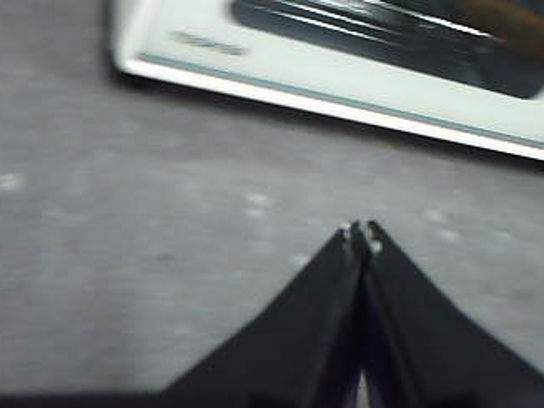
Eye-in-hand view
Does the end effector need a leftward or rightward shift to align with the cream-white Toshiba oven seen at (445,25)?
right
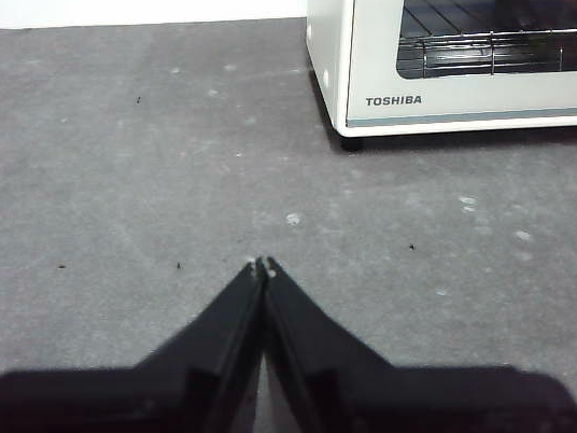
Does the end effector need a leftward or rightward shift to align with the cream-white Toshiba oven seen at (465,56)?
right
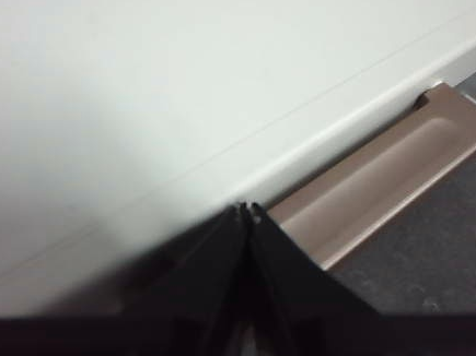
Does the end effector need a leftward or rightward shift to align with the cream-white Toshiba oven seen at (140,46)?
left
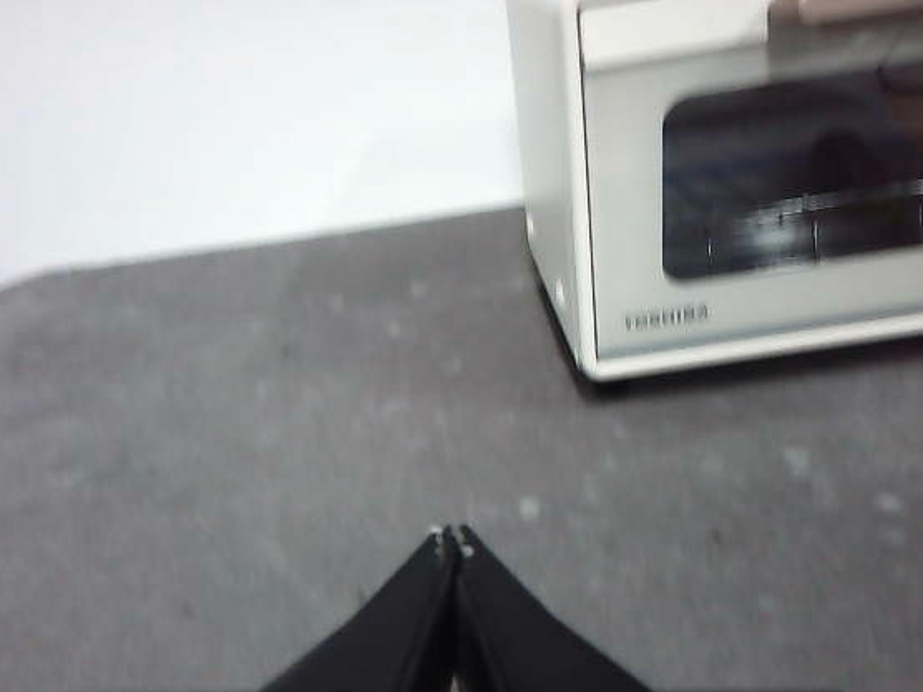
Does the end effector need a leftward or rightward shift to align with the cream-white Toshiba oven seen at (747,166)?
right
